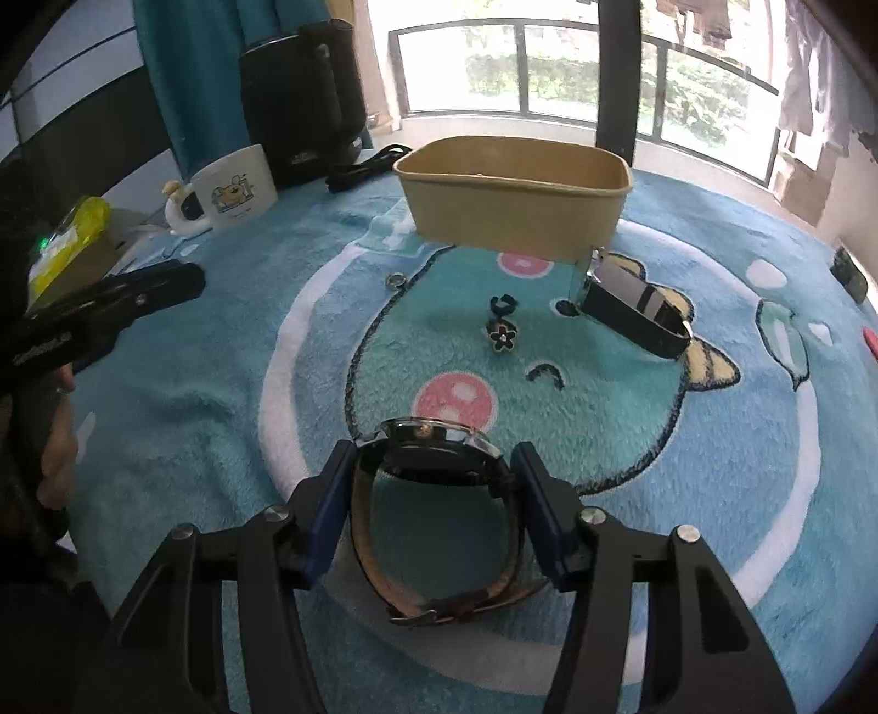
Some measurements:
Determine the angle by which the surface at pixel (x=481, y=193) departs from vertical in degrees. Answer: 8
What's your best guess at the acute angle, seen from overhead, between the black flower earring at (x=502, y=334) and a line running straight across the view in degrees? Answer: 81
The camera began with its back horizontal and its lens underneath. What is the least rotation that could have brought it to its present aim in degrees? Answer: 41
